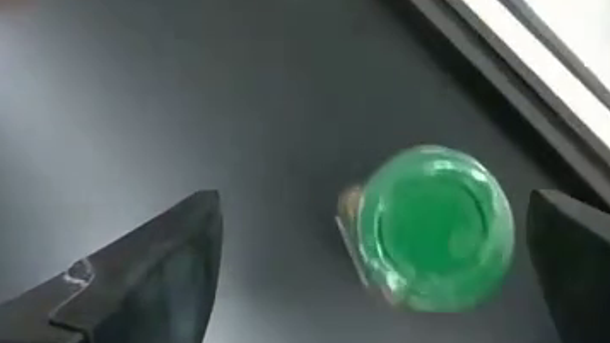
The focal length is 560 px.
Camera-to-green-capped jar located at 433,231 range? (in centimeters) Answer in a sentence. That's 16.2 cm.
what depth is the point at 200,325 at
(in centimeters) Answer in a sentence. The camera is 9.6 cm from the point at 200,325.
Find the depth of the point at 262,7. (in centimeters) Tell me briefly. 28.0 cm.
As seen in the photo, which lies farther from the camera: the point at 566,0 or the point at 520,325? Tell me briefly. Looks like the point at 566,0.
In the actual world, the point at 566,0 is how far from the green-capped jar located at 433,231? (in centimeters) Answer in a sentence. My estimate is 117.0 cm.
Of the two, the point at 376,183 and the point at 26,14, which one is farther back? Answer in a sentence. I'd go with the point at 26,14.
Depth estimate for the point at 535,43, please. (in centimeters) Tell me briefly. Roughly 26.9 cm.
